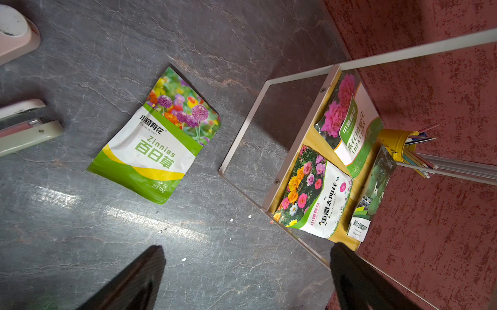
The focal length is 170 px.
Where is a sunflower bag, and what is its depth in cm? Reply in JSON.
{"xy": [145, 158], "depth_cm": 27.1}
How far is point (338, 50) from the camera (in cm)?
45.2
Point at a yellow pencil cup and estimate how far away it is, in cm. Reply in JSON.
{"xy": [392, 138], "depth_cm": 53.1}
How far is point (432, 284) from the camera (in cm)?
58.9
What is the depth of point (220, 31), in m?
0.297
